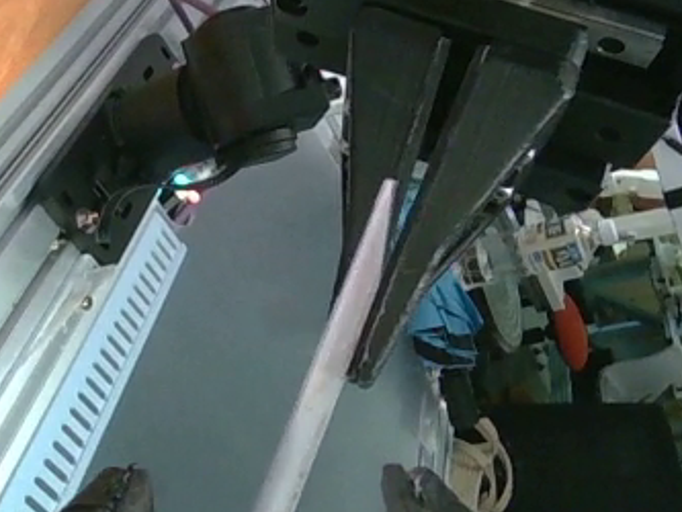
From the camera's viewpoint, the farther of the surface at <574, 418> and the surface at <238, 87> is the surface at <574, 418>.
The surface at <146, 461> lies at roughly 47.4 cm from the camera.
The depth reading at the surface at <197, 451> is 52.2 cm.
